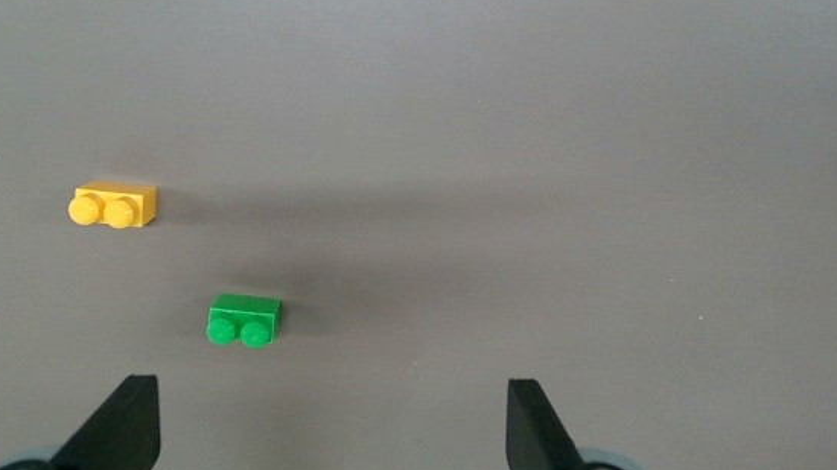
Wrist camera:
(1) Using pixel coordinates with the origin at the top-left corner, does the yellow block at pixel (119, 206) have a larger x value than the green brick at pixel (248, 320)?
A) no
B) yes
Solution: A
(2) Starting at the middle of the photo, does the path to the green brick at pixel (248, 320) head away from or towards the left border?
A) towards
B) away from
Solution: A
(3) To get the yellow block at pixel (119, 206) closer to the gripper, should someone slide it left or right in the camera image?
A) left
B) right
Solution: B
